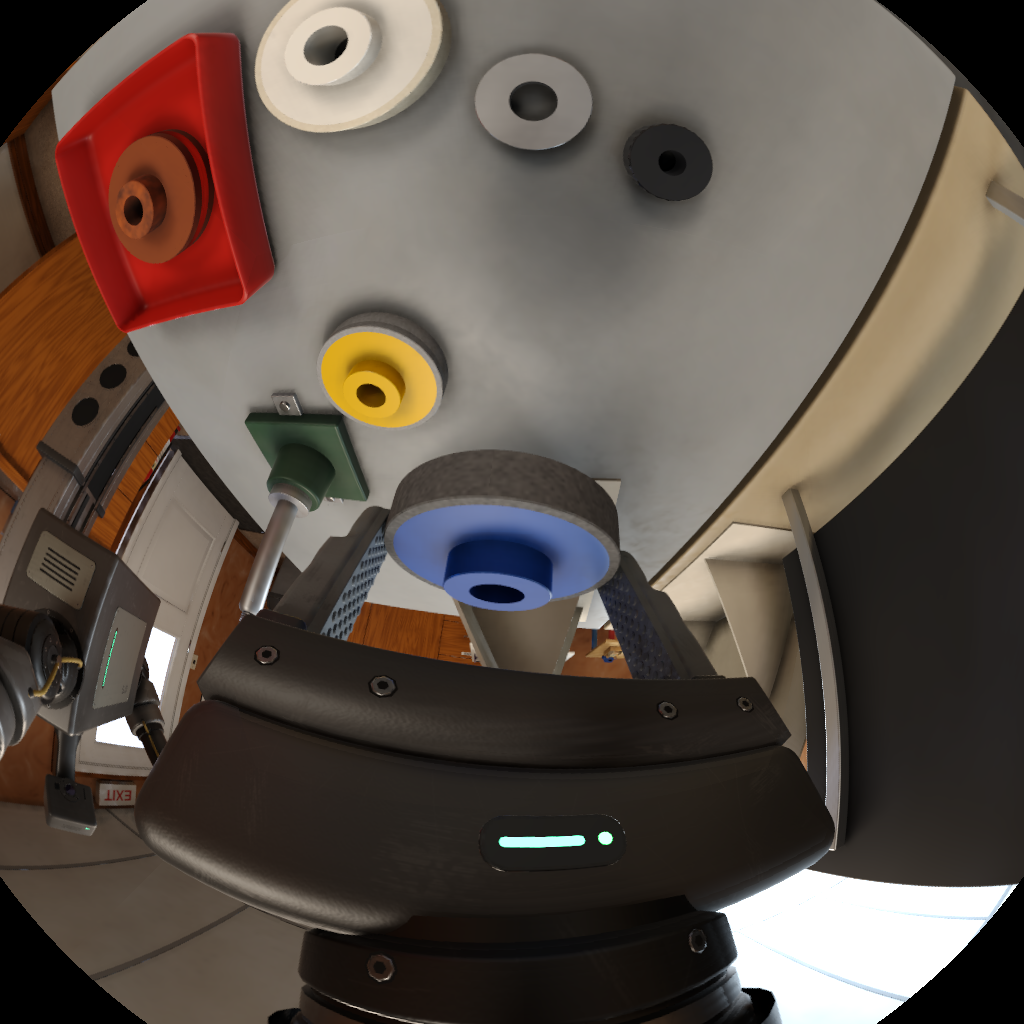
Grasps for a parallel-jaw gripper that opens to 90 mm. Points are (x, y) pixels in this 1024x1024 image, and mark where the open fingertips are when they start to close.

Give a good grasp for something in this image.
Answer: [[648, 213], [678, 106]]

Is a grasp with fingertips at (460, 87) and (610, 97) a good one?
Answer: Yes

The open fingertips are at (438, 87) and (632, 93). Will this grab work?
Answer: No

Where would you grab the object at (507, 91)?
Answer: [[461, 131], [611, 80]]

